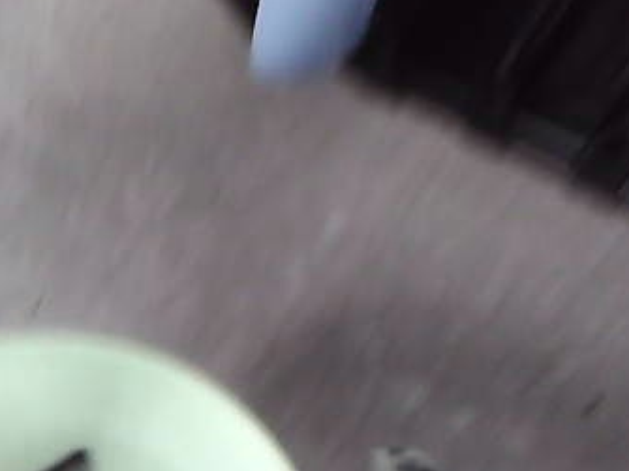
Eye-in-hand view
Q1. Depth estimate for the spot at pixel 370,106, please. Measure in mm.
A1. 440

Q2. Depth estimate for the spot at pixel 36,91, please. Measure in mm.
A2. 515

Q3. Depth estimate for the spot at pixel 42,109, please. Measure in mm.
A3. 510

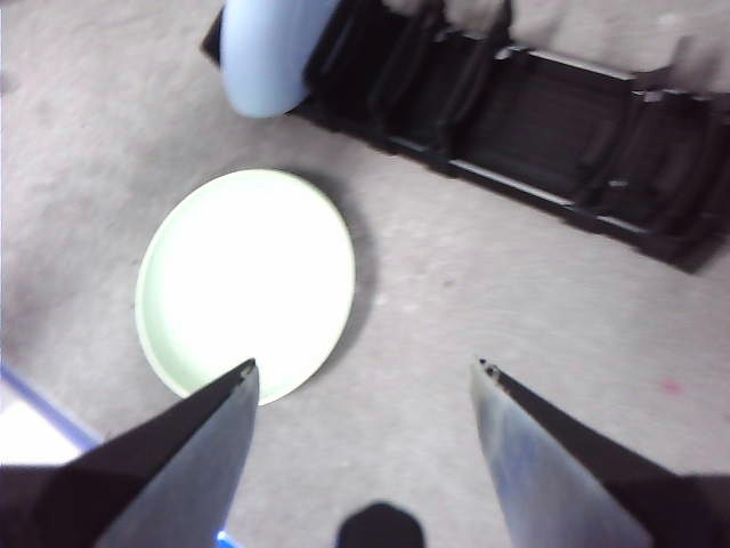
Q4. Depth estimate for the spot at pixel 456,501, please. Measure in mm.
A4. 355

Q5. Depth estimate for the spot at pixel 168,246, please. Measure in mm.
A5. 464

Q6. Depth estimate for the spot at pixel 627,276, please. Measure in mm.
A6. 352

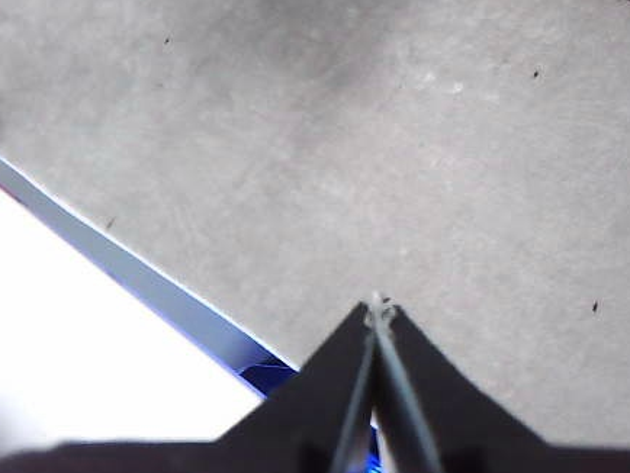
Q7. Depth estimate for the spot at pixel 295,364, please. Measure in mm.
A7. 433

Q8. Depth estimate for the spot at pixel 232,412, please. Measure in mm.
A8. 444

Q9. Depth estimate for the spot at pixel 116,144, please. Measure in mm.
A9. 528

